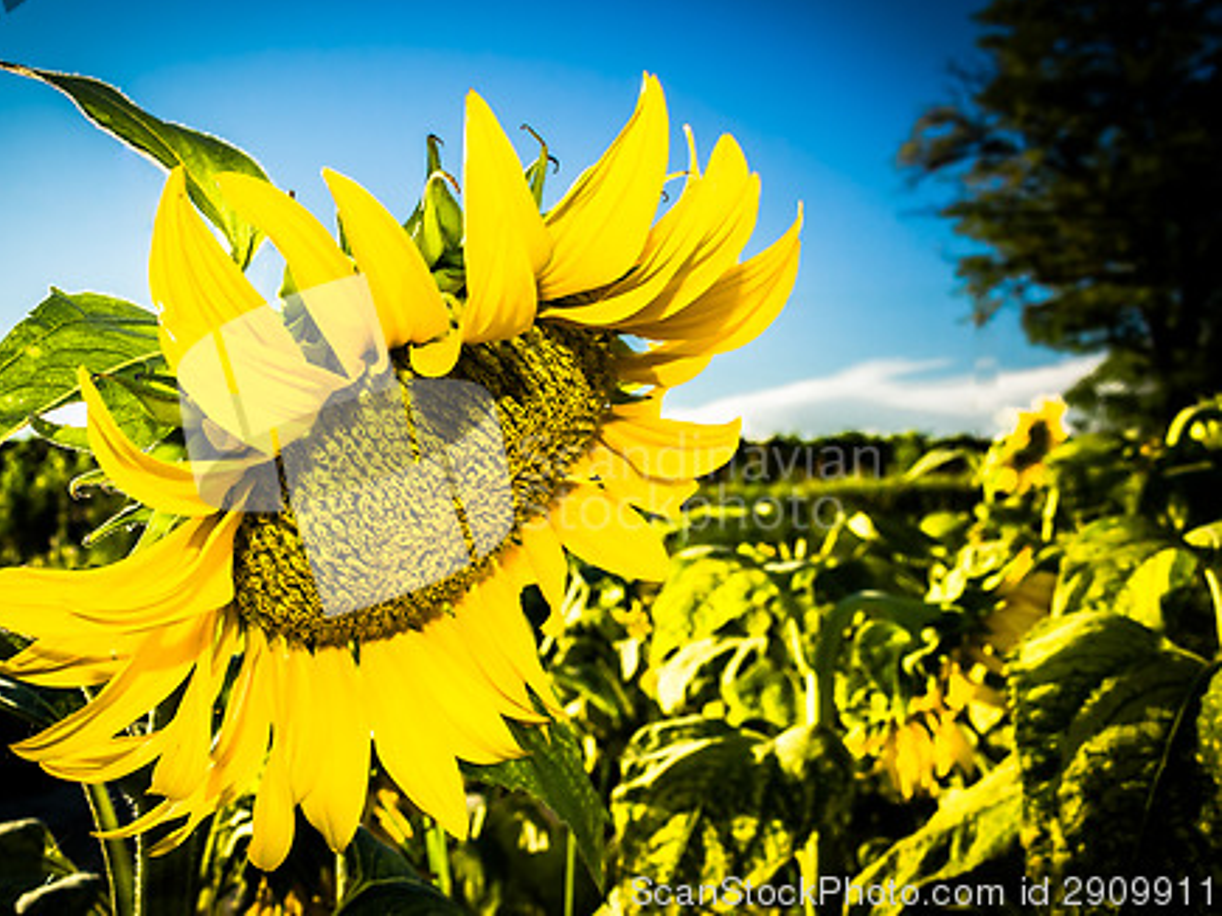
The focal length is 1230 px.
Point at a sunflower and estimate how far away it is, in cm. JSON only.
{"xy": [394, 456], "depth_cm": 37.6}
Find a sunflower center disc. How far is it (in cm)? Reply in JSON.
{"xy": [355, 453], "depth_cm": 37.0}
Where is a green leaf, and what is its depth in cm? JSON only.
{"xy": [161, 147], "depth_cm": 35.5}
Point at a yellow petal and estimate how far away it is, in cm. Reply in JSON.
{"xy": [113, 585], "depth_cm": 33.2}
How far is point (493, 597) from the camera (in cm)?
42.8
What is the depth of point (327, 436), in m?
0.365
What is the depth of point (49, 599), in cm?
32.6
